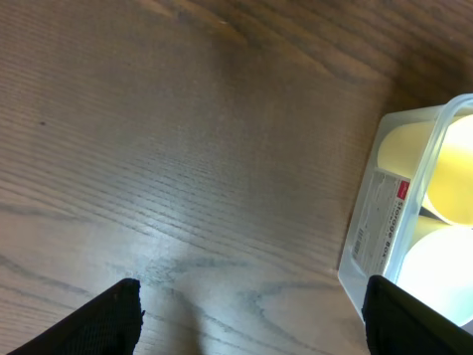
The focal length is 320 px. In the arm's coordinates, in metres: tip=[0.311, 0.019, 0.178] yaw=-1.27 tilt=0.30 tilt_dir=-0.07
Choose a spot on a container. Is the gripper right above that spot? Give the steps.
Container: at (393, 213)
Going straight down, the gripper lands at: (220, 180)
Error right in the picture ≈ 0.114 m
Error up in the picture ≈ -0.010 m
Picture right, in the arm's axes = (cos(yaw), sin(yaw)) = (cos(-1.27), sin(-1.27)) = (0.296, -0.955)
Picture up, in the arm's axes = (-sin(yaw), cos(yaw)) = (0.955, 0.296)
Move = error right × picture right + error up × picture up = 0.114 × (0.296, -0.955) + (-0.010) × (0.955, 0.296) = (0.024, -0.112) m
New position = tip + move = (0.311, 0.019) + (0.024, -0.112) = (0.335, -0.093) m
Distance to move = √(0.024² + (-0.112)²) = 0.115 m
Lined up (within 0.02 m)? 0.115 ≥ 0.02, so no
